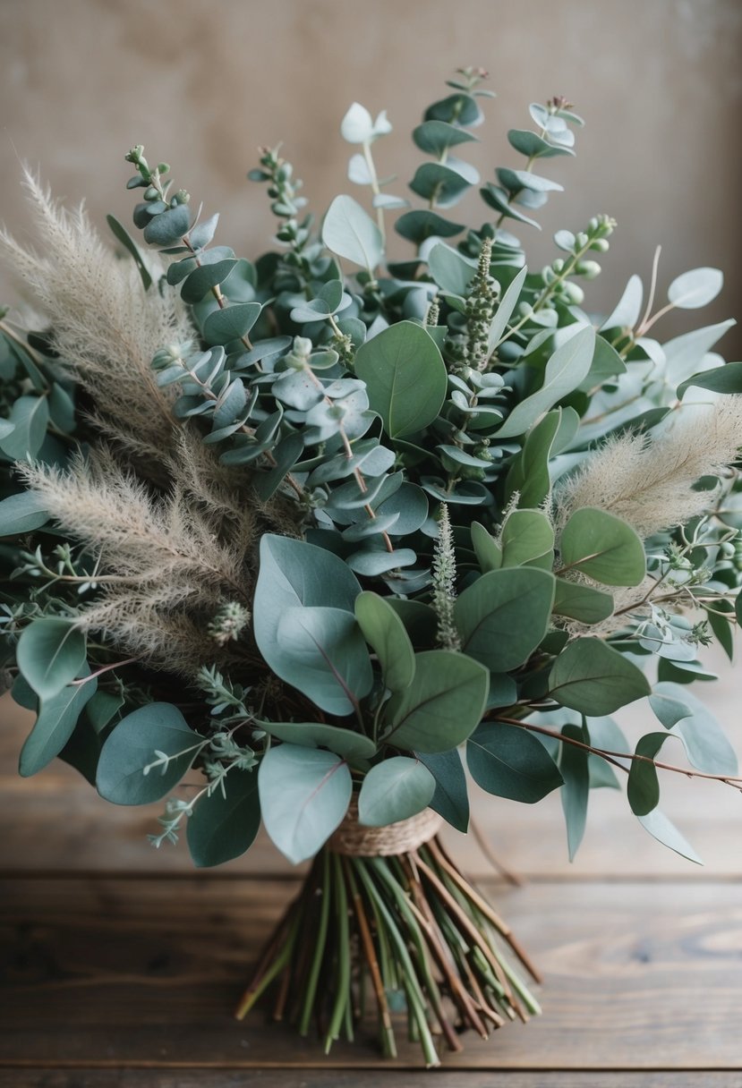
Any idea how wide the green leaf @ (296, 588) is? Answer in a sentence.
The green leaf @ (296, 588) is approximately 0.053 m in width.

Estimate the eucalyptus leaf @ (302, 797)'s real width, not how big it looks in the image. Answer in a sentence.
To fit around the eucalyptus leaf @ (302, 797), the fingers should spread 0.042 m.

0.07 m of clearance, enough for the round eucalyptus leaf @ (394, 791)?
yes

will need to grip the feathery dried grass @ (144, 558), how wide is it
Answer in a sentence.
Width-wise, the feathery dried grass @ (144, 558) comes in at 0.080 m.

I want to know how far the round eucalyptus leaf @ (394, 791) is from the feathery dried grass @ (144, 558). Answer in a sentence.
Measured in 3D, the distance from the round eucalyptus leaf @ (394, 791) to the feathery dried grass @ (144, 558) is 0.170 m.

